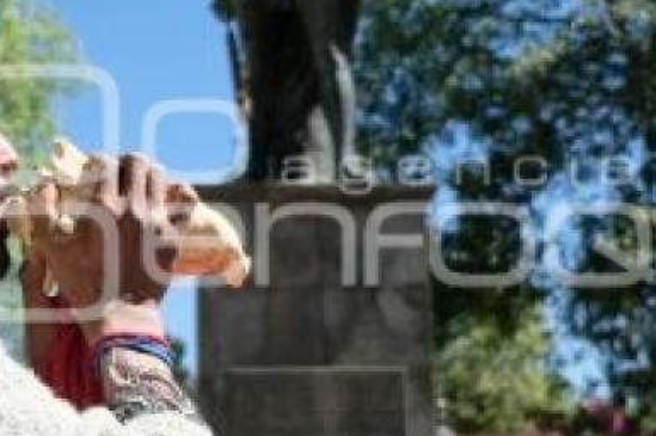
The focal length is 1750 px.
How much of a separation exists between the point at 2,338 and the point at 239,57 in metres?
9.18

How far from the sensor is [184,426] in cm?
160

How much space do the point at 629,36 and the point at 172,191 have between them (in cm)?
1944

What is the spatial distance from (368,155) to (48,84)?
16.9 ft

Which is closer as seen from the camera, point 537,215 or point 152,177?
point 152,177

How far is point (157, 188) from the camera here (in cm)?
173

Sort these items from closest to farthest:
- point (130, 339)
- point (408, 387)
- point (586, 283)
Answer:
1. point (130, 339)
2. point (408, 387)
3. point (586, 283)

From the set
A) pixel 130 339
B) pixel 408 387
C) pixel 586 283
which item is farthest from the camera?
pixel 586 283

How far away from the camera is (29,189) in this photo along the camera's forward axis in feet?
6.03

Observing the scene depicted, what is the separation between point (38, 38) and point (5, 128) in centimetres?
296

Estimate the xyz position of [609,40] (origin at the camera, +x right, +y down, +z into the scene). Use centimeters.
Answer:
(337, -214, 2102)

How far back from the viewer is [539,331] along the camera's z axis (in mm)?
23878

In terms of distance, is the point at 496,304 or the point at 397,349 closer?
the point at 397,349

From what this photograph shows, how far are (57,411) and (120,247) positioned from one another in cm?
24

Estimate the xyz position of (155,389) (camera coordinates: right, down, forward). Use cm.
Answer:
(-16, 16, 166)

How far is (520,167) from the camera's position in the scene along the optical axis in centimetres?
2122

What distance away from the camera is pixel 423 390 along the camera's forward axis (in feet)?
30.5

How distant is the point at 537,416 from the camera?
22.1 m

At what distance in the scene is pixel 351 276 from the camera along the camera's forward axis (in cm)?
957

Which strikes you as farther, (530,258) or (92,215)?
(530,258)

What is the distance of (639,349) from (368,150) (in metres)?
4.24

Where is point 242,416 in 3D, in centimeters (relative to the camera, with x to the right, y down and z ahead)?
(-45, 104, 920)

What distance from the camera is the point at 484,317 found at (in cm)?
2232
